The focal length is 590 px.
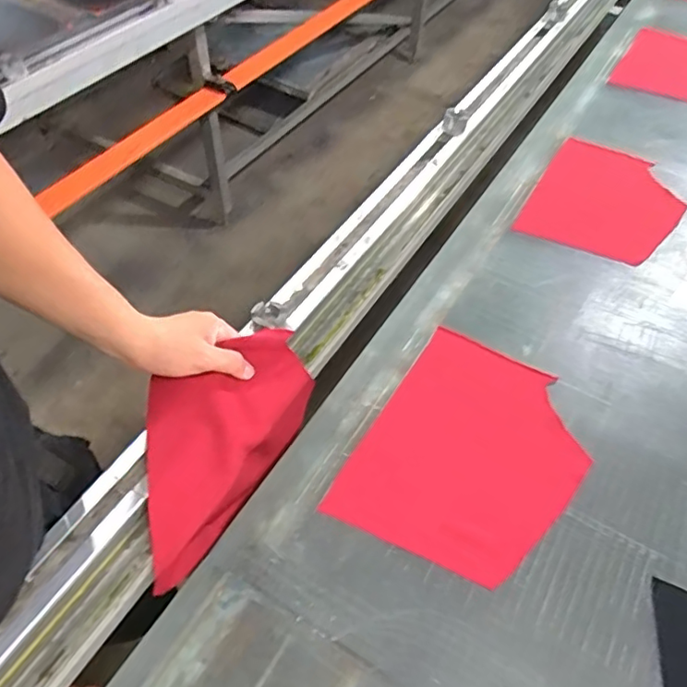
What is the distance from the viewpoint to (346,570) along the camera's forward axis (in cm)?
53.8

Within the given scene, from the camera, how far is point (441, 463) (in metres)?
0.61

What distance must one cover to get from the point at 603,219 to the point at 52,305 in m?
0.93

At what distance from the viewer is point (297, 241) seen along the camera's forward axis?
1962mm

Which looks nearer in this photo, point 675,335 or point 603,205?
point 675,335

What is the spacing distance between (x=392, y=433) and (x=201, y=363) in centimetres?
21.8

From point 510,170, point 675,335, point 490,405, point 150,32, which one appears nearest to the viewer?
point 490,405

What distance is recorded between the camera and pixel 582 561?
21.85 inches

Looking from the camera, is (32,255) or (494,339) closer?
(32,255)

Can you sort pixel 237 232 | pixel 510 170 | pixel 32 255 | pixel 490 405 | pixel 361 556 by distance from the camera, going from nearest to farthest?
1. pixel 32 255
2. pixel 361 556
3. pixel 490 405
4. pixel 510 170
5. pixel 237 232

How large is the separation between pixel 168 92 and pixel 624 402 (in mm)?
2349

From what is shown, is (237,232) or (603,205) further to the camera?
(237,232)

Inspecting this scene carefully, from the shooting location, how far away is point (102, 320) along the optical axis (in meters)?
0.53

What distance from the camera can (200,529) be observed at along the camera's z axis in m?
0.59

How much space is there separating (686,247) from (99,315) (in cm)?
79.7

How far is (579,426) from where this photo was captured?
2.107 ft

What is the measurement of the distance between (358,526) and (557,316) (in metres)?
0.38

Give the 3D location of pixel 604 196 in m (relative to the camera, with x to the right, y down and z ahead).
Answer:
(0.459, -0.259, 1.043)

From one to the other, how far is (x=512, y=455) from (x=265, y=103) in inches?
83.76

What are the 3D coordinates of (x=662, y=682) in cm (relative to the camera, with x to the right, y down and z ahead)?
(26.8, 28.5, 49.7)

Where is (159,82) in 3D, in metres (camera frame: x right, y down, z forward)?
(-0.765, -1.081, 2.451)

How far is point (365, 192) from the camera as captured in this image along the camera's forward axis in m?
2.09

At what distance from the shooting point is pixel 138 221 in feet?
6.86
